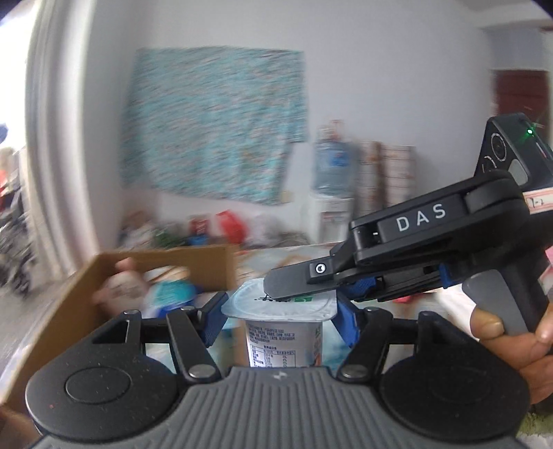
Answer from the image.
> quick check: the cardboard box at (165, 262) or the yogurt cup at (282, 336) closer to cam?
The yogurt cup
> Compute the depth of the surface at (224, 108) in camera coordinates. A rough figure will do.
Approx. 1.6 m
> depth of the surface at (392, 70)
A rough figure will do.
Approx. 1.6 m
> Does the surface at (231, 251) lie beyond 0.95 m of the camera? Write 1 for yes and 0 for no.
0
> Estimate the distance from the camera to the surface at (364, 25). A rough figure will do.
Approx. 1.5 m
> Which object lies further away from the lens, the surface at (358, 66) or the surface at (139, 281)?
The surface at (358, 66)
